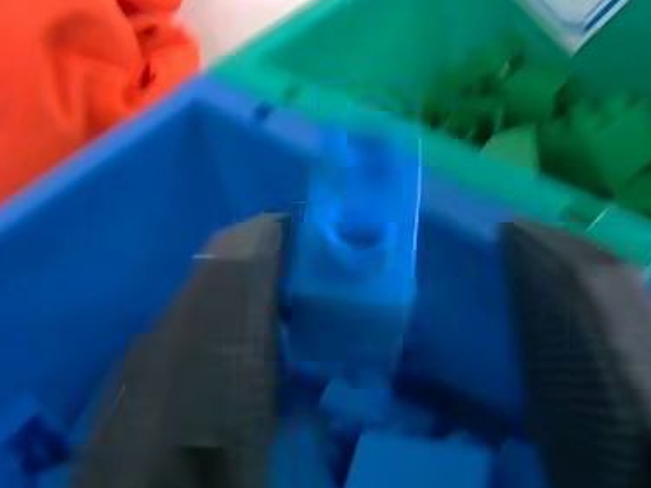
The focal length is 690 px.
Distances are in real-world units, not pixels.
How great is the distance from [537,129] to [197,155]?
13.2 centimetres

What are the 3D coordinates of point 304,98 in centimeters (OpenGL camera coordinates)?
(-0.6, 4.3, -19.7)

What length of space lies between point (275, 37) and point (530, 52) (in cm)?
11.1

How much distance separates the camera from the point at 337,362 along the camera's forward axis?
11.1cm

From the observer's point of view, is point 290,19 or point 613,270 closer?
point 613,270

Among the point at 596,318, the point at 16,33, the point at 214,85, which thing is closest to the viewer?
the point at 596,318

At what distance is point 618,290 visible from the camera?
74 mm

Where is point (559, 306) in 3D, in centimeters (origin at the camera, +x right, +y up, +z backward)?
(2.6, -0.7, -7.7)

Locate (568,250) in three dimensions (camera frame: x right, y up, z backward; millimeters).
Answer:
(30, -1, -83)

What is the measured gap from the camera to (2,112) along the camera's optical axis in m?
0.29

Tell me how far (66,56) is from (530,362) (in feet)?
0.87

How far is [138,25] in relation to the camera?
0.34 m

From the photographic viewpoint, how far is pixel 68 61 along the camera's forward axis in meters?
0.29

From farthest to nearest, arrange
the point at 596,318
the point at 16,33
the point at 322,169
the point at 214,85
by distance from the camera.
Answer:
1. the point at 16,33
2. the point at 214,85
3. the point at 322,169
4. the point at 596,318

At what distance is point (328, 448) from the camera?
0.608ft

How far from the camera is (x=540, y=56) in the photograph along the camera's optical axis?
26.8 cm

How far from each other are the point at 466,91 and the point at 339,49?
0.07m

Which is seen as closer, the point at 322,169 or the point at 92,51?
the point at 322,169

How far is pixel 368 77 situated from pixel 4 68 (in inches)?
6.07

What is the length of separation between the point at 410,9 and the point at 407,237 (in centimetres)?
18.8

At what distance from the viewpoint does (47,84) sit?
0.29 m

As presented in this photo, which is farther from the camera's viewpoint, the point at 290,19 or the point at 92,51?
the point at 92,51

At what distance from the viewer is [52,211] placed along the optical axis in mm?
188
